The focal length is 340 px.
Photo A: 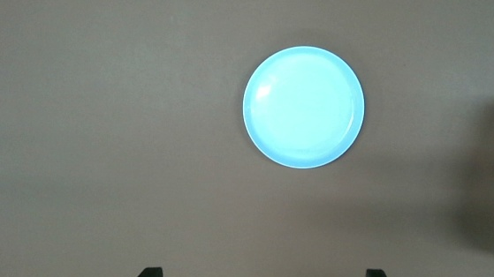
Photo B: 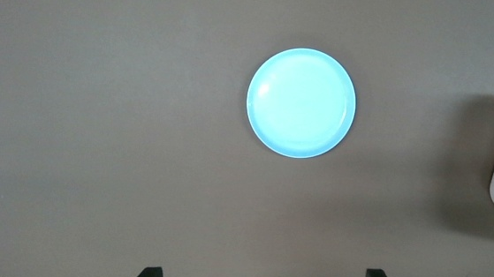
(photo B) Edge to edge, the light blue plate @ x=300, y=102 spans 18.6 cm.
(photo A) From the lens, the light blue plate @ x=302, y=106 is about 53.6 cm away.
